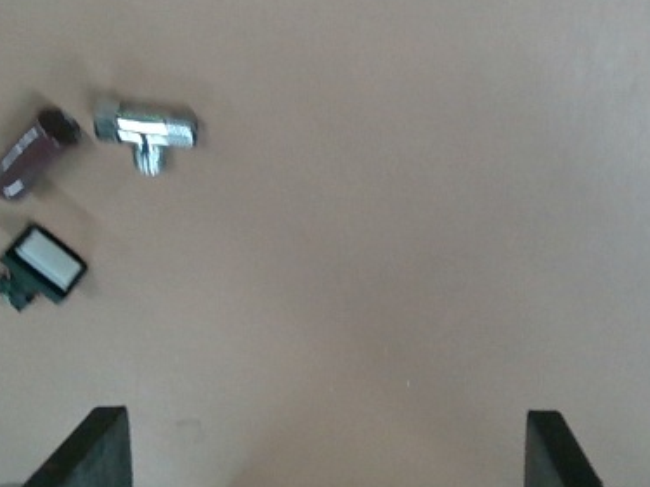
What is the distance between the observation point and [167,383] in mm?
543

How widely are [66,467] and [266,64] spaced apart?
0.989 feet

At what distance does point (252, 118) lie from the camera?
16.25 inches

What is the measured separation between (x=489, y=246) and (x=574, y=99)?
0.372ft

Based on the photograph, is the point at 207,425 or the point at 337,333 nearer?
the point at 337,333

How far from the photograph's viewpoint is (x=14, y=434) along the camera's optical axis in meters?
0.59

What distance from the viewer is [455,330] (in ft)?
1.60

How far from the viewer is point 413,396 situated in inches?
20.74

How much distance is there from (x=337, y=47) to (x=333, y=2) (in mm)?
26

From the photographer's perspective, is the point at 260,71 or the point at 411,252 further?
the point at 411,252

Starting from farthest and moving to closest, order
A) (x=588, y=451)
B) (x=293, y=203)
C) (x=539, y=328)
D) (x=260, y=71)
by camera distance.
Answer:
(x=588, y=451) > (x=539, y=328) > (x=293, y=203) > (x=260, y=71)

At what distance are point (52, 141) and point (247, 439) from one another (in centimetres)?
29.2

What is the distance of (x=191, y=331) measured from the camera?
511 mm

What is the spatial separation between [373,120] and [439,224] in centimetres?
8.5

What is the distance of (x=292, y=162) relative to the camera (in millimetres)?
426

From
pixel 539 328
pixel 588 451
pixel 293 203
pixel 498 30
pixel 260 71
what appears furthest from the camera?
pixel 588 451

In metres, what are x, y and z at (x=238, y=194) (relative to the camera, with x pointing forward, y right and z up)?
(0.443, -0.056, 0.032)

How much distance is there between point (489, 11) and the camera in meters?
0.36

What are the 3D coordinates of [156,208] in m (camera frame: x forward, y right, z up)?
(0.454, -0.111, 0.024)

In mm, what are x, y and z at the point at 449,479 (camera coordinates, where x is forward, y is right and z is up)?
(576, 106, -198)

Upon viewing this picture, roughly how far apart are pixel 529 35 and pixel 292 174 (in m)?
0.17

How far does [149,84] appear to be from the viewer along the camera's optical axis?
0.41 meters
